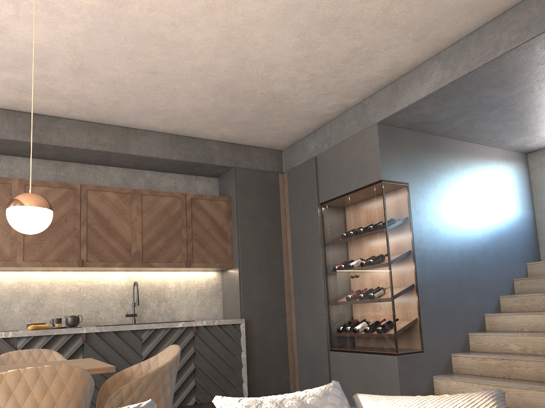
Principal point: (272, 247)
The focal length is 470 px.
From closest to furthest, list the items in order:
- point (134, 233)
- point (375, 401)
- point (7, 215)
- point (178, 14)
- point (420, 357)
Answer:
point (375, 401) → point (7, 215) → point (178, 14) → point (420, 357) → point (134, 233)

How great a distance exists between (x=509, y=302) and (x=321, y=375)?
2.13 metres

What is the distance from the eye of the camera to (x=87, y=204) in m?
4.86

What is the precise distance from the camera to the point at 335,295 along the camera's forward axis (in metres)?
5.01

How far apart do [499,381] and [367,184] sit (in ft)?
6.89

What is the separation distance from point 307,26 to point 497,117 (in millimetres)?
2233

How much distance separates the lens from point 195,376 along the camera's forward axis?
16.2 feet

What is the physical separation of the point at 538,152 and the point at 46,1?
17.4 feet

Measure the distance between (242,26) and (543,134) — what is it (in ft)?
11.7

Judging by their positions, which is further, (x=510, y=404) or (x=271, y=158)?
(x=271, y=158)

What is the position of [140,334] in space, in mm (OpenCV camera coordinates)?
(-1328, 884, 4718)

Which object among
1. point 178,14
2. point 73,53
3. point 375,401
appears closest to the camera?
point 375,401

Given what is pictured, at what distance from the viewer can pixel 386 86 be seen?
14.4 ft

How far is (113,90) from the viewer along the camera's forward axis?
422 cm

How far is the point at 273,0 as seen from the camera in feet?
10.2

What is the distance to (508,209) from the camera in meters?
5.34

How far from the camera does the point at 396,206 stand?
4471 mm

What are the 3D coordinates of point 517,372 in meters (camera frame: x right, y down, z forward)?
(2.06, 1.06, 3.96)

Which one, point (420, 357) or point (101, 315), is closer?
point (420, 357)

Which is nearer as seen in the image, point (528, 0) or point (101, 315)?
point (528, 0)

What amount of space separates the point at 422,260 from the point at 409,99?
4.94 ft

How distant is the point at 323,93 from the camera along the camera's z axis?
450 cm

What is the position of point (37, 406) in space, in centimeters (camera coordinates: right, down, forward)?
(-93, 63, 185)
